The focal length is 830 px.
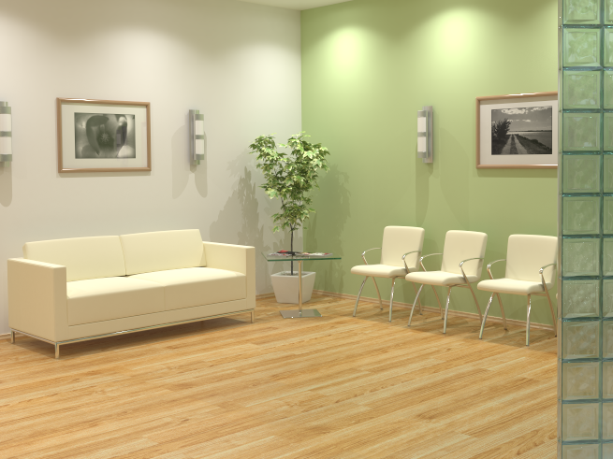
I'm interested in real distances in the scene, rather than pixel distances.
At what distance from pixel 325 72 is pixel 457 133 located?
202cm

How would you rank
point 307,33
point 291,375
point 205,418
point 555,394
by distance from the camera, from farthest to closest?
point 307,33 → point 291,375 → point 555,394 → point 205,418

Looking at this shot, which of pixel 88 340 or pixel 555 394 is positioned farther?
pixel 88 340

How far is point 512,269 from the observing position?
7.53 meters

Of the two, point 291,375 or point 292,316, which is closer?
point 291,375

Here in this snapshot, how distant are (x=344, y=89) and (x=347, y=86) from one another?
0.17 feet

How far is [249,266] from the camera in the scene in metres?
8.06

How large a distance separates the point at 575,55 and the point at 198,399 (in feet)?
10.7

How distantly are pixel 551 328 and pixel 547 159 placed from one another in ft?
5.07

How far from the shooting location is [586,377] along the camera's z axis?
4.00 m

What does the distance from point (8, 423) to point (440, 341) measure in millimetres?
3612

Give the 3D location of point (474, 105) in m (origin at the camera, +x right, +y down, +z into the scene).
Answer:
(1.64, -1.21, 8.01)

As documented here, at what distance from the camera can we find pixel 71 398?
563 cm

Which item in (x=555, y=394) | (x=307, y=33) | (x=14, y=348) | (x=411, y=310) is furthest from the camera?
(x=307, y=33)

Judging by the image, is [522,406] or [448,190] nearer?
[522,406]

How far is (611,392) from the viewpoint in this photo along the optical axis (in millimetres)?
4013

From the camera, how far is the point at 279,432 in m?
4.87

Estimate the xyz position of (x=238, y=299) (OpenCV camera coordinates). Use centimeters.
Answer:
(-65, 67, 802)

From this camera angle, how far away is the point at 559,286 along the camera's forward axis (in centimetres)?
399

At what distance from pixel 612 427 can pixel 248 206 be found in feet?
19.3

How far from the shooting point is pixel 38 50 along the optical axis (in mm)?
7582

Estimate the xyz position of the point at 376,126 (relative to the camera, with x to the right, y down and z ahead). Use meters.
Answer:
(0.76, -1.12, 8.97)

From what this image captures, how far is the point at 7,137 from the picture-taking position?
7.29 m
